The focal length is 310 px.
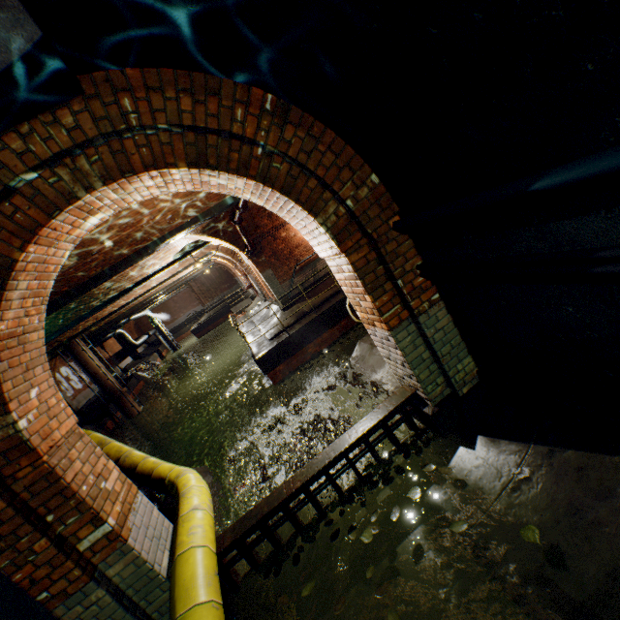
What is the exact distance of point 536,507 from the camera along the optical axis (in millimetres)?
2570

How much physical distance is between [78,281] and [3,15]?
6.30 metres

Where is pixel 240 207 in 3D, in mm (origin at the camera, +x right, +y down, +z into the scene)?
(-1850, -2730, 8281)

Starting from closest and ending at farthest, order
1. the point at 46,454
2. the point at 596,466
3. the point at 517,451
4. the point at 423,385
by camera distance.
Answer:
the point at 596,466 → the point at 46,454 → the point at 517,451 → the point at 423,385

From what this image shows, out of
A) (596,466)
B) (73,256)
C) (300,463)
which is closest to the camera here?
(596,466)

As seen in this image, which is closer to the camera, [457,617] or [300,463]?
[457,617]

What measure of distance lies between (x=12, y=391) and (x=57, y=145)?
1970mm

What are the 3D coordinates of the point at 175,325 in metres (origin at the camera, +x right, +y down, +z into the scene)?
(-19.34, 2.16, 44.69)

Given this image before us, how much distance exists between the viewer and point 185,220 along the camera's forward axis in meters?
7.23

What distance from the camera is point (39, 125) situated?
7.27 ft

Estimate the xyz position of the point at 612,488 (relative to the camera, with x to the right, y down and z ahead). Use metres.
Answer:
(2.22, 1.31, 2.27)

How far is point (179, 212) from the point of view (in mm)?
6773

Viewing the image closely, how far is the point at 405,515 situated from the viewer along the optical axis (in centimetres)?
332

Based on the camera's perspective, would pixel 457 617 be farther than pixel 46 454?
No

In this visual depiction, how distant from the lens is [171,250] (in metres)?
11.0

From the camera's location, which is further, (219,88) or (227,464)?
(227,464)

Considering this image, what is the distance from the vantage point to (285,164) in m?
2.86

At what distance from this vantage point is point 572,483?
248 centimetres

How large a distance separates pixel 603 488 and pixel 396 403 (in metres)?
1.86

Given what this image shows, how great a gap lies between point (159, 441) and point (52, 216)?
20380mm

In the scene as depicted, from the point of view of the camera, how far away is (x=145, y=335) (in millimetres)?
34125

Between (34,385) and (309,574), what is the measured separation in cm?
335

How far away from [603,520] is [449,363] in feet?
5.32
